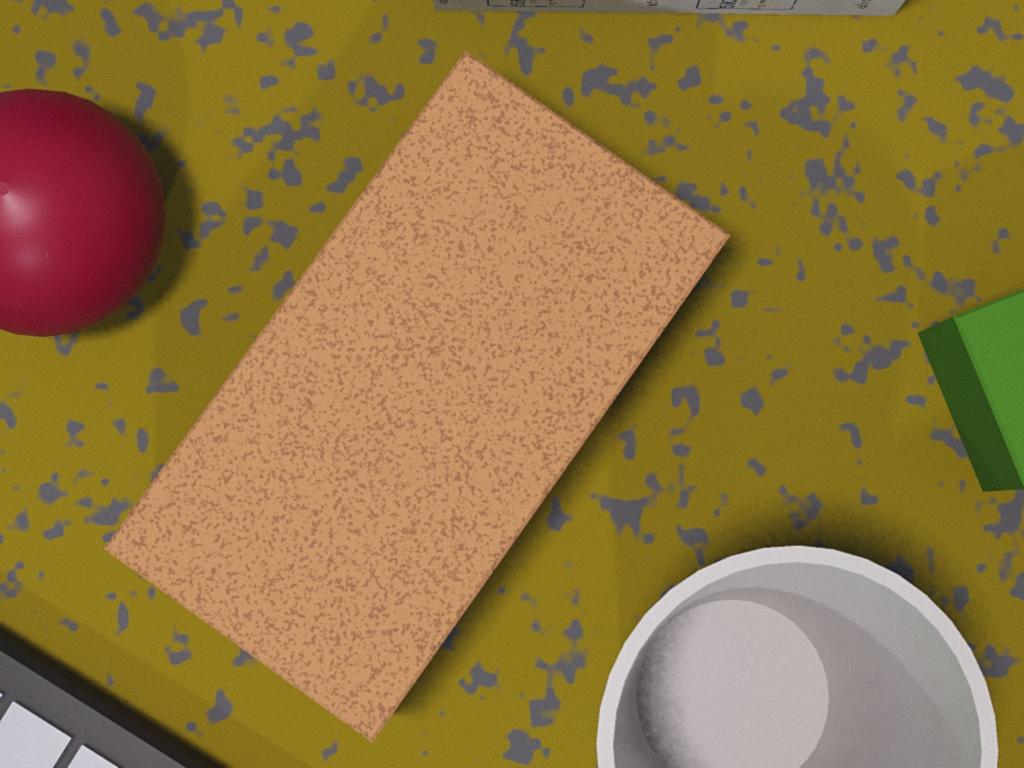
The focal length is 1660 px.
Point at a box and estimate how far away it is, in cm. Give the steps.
Location: (417, 395)
Edge pixels: (238, 645), (594, 140)
Apparent span = sqrt((594 - 238)**2 + (645 - 140)**2) = 618 px
Real span ~ 13.2 cm
Distance = focal length * real span / apparent span = 1660 * 13.2 / 618 = 35.5 cm
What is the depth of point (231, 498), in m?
0.354
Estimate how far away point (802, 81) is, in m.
0.415
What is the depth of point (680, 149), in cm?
41.4
